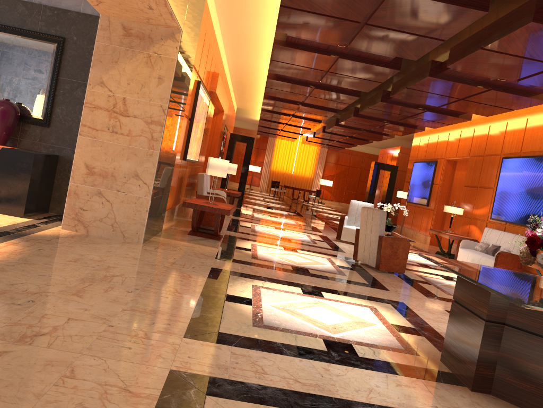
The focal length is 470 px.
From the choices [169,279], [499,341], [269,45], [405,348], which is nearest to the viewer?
[499,341]

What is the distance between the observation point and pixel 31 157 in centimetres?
614

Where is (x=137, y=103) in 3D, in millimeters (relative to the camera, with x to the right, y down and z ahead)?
(-1694, -1030, 5923)

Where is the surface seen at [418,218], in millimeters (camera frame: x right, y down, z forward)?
(4804, 1072, 15339)

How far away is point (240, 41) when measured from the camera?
11.3 meters

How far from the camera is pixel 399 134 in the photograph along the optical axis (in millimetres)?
15417

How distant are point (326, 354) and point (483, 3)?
3930mm

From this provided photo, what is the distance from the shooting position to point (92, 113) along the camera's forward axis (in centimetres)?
590

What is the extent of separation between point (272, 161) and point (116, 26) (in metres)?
24.5

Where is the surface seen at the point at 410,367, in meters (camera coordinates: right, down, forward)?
(1.01, 1.32, 3.42)

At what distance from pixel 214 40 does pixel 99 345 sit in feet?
26.5

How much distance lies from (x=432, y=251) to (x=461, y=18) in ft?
27.9

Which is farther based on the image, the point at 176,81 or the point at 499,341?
the point at 176,81

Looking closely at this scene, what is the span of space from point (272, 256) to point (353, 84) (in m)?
4.35

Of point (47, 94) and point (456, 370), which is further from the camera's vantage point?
point (47, 94)

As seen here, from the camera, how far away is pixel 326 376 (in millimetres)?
2958

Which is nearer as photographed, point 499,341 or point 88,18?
point 499,341

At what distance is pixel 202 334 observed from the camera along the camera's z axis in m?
3.28

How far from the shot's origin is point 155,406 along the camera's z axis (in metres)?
2.23

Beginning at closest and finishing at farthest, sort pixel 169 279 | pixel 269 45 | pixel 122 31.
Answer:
1. pixel 169 279
2. pixel 122 31
3. pixel 269 45

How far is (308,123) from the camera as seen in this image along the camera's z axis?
17237mm

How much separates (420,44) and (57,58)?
203 inches

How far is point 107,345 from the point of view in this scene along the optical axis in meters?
2.79
